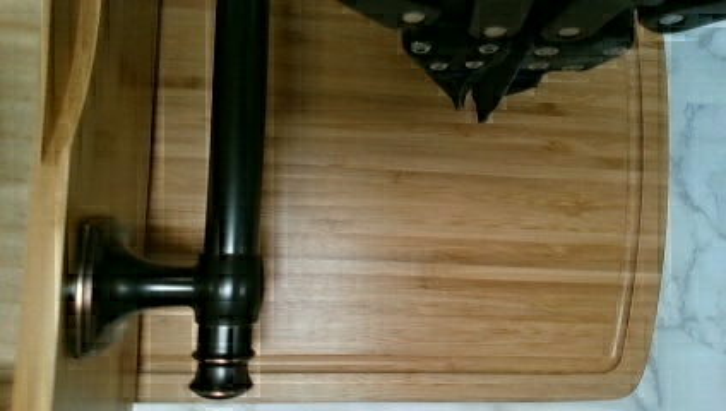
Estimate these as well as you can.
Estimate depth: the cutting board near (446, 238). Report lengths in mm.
The camera sees the cutting board near (446, 238) at a depth of 300 millimetres.
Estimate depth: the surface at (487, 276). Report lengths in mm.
The camera sees the surface at (487, 276) at a depth of 301 millimetres.
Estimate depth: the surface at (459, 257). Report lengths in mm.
The camera sees the surface at (459, 257) at a depth of 300 millimetres.
